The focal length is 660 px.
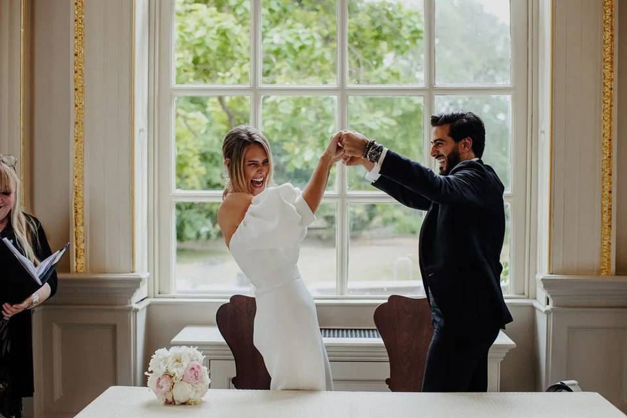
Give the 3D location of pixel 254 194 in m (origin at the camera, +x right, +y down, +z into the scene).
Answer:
(-0.23, -0.06, 2.59)

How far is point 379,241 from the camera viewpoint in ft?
11.4

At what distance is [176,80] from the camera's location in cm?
349

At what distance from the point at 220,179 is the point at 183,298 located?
0.66 metres

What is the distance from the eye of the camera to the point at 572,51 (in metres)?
3.12

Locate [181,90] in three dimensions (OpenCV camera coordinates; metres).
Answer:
(-0.69, -0.62, 3.46)

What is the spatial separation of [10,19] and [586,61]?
107 inches

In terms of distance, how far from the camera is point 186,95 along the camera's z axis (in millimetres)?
3459

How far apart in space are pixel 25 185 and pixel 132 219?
1.77 feet

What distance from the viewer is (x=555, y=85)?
3133mm

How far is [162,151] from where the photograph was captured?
3475 millimetres

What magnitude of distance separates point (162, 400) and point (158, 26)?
206 cm

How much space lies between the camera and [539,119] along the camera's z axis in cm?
334

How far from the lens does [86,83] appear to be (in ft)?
10.3

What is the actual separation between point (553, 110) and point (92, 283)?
7.64ft

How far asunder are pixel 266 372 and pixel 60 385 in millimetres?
1026

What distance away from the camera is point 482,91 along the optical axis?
3402 mm

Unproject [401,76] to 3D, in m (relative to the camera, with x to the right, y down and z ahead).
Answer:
(0.46, -0.69, 3.44)
